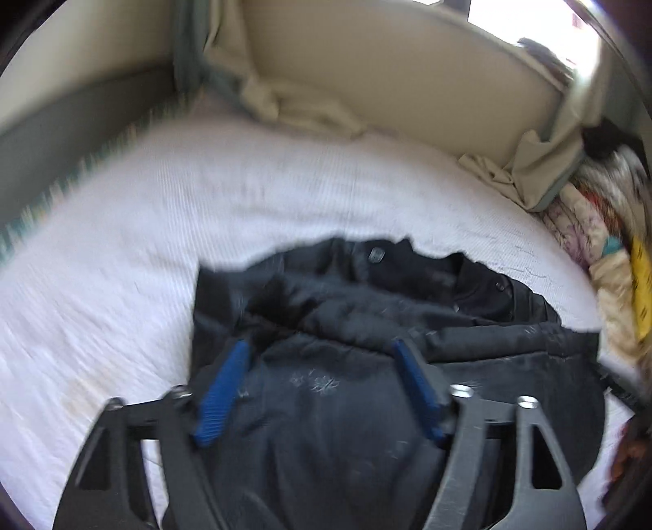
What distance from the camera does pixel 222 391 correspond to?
7.9 cm

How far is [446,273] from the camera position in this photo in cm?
28.7

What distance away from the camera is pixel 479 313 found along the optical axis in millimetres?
251

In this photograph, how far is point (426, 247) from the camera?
34.5 centimetres

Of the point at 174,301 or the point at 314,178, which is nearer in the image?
the point at 174,301

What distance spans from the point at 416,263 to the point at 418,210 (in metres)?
0.180

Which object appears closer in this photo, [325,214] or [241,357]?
[241,357]

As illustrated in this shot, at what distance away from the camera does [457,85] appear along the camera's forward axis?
0.533 metres

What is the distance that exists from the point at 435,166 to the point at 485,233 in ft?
0.964

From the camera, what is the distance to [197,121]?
0.550 m

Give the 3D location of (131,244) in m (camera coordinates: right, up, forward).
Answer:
(-0.245, 0.044, 0.260)

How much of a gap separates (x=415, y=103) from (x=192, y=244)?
2.543 ft

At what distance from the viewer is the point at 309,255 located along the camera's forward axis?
25.1 centimetres

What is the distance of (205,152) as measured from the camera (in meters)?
0.437

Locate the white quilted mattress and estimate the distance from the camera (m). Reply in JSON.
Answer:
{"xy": [203, 211], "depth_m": 0.321}

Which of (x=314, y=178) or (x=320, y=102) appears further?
(x=320, y=102)

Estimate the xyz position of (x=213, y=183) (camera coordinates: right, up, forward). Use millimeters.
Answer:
(-175, 156, 371)

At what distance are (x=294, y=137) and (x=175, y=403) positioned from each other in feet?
1.958
